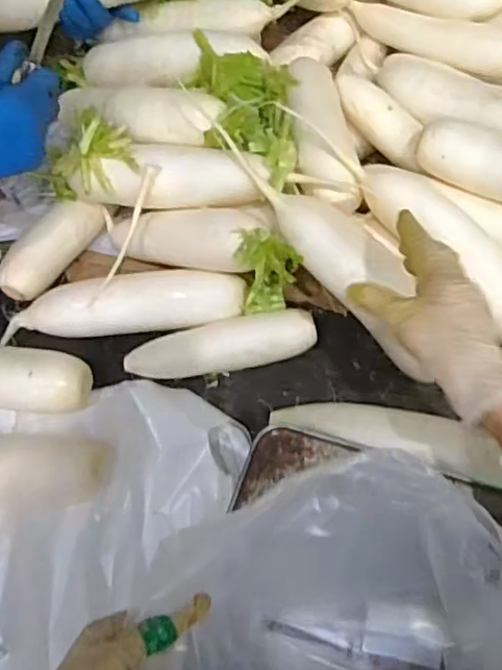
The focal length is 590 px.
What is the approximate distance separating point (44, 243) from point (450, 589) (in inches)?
20.92

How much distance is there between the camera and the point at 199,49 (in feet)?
2.275

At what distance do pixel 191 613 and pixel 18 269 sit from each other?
0.434m

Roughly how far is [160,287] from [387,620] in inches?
15.37

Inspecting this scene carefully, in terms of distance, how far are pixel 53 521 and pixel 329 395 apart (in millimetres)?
294

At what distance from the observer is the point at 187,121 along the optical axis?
623 millimetres

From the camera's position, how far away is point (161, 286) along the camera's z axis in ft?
2.125

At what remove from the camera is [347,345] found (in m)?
0.672

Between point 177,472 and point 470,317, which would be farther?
point 177,472

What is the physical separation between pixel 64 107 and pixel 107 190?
18.8 cm

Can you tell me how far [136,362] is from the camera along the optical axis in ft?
2.060

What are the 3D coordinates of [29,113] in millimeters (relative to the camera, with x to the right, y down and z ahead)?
(-204, -209, 579)

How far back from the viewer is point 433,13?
737 millimetres

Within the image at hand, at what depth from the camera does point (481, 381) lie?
407 mm

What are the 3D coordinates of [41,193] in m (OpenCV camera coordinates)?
(-0.243, -0.169, 0.731)

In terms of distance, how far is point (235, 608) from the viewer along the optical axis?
1.321ft

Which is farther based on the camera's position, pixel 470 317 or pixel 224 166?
pixel 224 166

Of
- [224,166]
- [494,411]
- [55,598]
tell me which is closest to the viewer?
[494,411]

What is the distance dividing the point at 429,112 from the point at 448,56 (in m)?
0.104

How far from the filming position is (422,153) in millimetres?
634

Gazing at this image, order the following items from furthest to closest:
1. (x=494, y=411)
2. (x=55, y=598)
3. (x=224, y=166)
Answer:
(x=224, y=166), (x=55, y=598), (x=494, y=411)

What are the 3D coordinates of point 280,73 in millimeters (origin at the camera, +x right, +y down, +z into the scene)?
(37, -307, 682)

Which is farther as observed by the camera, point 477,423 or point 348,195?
point 348,195
